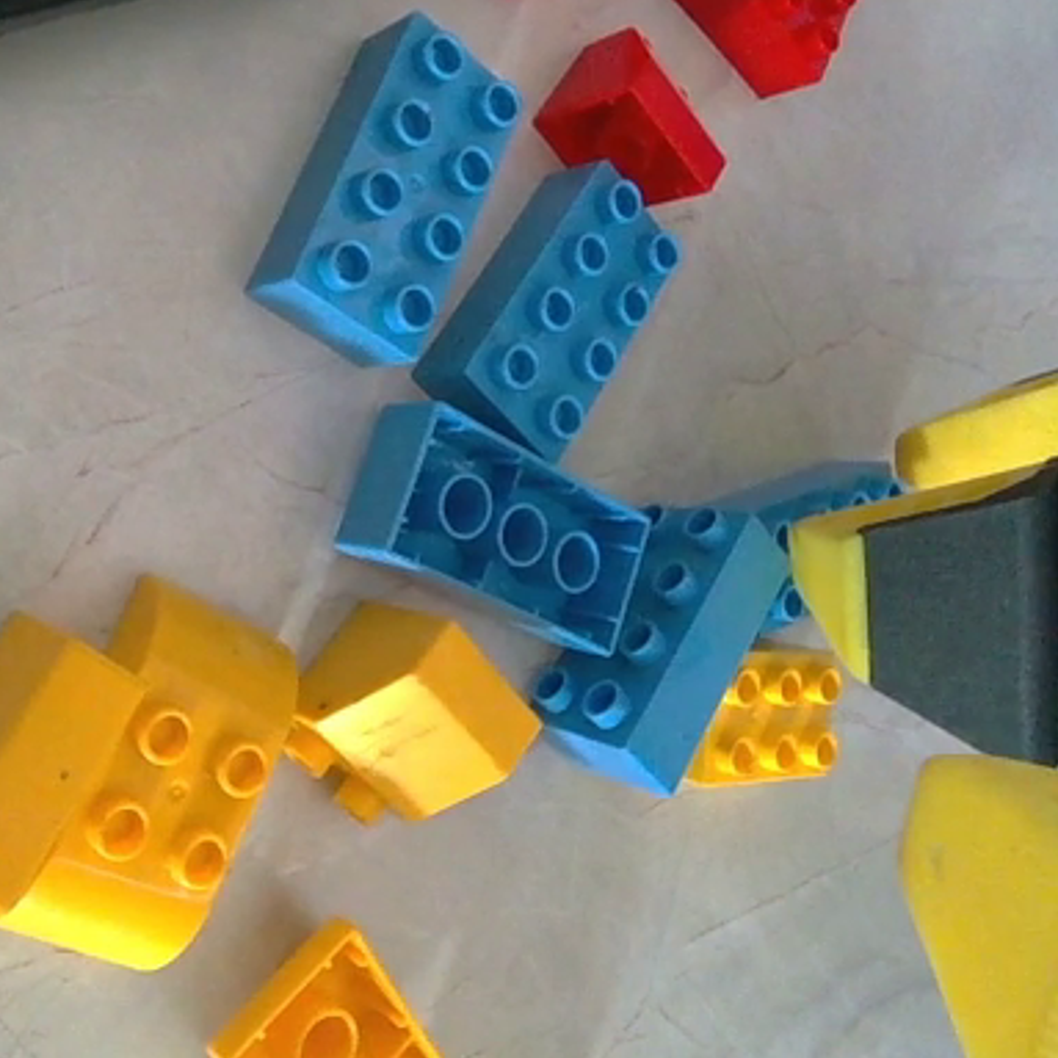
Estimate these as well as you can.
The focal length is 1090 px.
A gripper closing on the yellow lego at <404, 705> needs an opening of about 1.6 in.
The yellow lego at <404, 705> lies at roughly 7.8 in from the camera.
